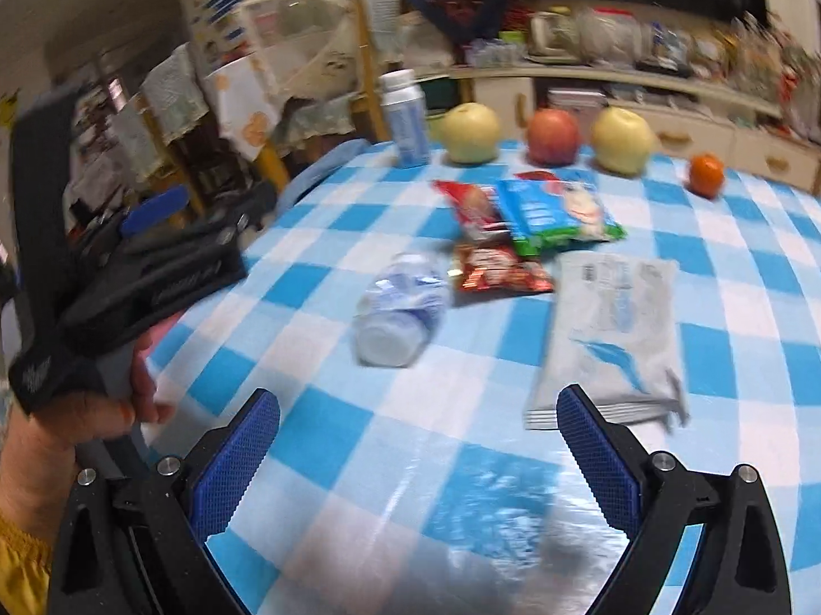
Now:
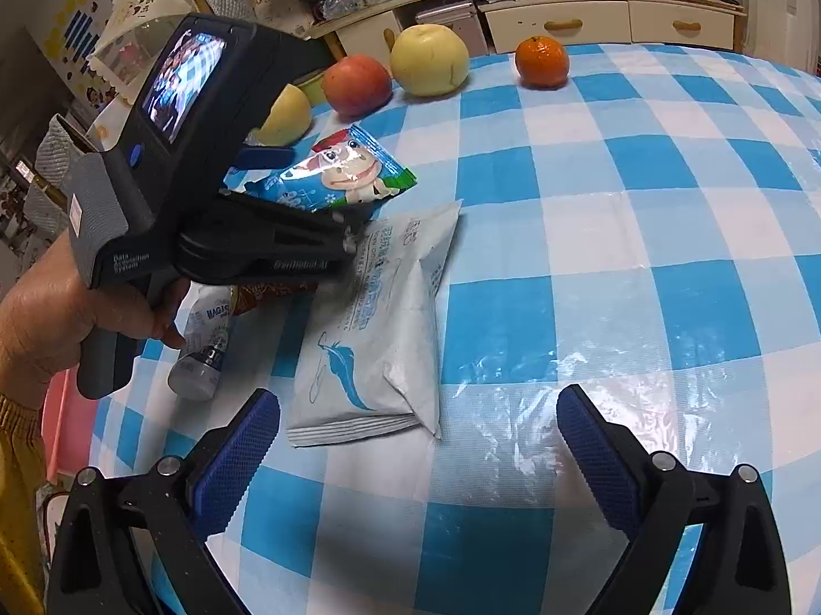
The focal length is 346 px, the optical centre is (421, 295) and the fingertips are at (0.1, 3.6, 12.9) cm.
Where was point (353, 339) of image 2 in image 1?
[616, 338]
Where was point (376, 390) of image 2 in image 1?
[657, 377]
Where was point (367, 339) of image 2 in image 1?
[636, 340]
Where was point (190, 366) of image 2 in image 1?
[396, 321]
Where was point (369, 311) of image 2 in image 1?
[628, 320]
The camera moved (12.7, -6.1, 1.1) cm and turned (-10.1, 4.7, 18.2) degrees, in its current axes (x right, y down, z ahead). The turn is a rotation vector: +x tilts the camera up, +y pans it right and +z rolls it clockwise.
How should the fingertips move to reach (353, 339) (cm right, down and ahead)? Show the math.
Same point in image 1: (616, 338)
Lens distortion: too large to triangulate
Depth by eye ≈ 16.6 cm
Right of the camera = (x − centre x) × depth ÷ focal length = (353 − 421) × 16.6 ÷ 346 = -3.3 cm
Down from the camera = (y − centre y) × depth ÷ focal length = (339 − 295) × 16.6 ÷ 346 = 2.1 cm
From the fingertips = (right, down, depth) − fingertips = (-3.3, 2.1, 16.6) − (0.1, 3.6, 12.9) = (-3.4, -1.5, 3.7) cm
If I closed now, would that point be between the fingertips? no
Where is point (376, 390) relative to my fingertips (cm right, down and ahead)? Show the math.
Same point in image 1: (657, 377)
Lens distortion: too large to triangulate
Depth by eye ≈ 14.0 cm
Right of the camera ≈ -1.9 cm
Down from the camera ≈ 4.0 cm
From the fingertips = (right, down, depth) − fingertips = (-1.9, 4.0, 14.0) − (0.1, 3.6, 12.9) = (-2.0, 0.4, 1.1) cm
If I closed now, would that point be between the fingertips? maybe
